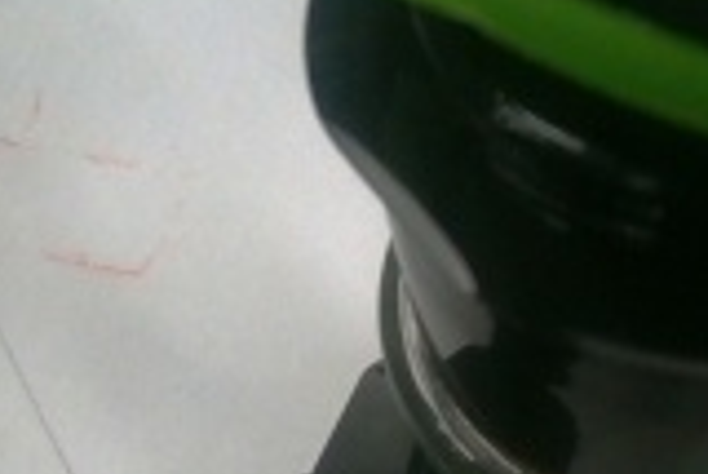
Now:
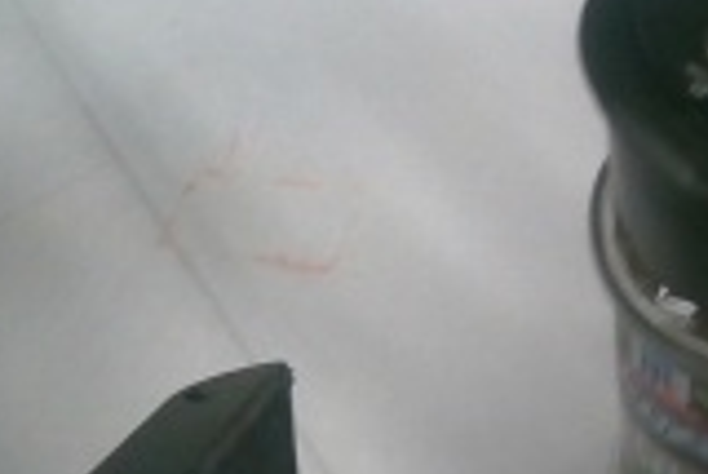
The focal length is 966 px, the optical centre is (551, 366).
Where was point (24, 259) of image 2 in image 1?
out of view
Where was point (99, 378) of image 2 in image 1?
out of view
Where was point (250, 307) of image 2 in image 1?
[34, 319]
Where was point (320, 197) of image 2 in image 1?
[139, 180]
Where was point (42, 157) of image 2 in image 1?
out of view
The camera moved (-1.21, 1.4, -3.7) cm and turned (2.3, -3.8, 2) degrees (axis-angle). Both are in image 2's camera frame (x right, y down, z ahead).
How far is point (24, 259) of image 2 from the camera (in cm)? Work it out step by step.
In image 1: out of view, so can't triangulate
Estimated depth ~ 21.5 cm
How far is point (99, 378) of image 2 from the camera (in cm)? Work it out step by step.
In image 1: out of view, so can't triangulate
Estimated depth ~ 19.6 cm
